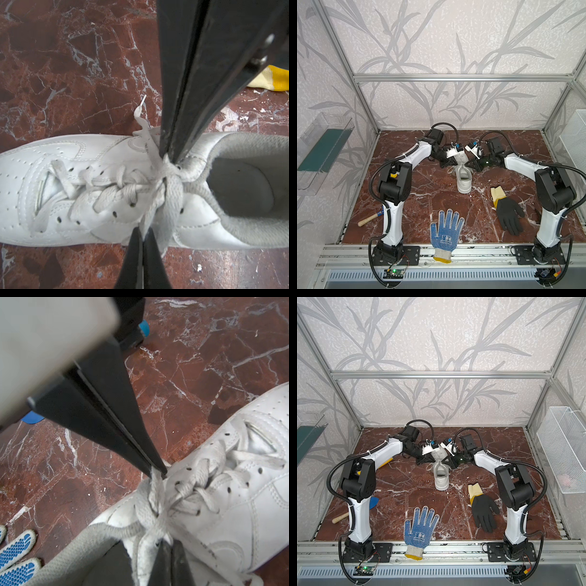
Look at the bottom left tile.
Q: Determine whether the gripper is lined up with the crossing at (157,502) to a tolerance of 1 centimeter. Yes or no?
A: no
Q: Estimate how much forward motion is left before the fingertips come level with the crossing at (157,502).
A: 10 millimeters
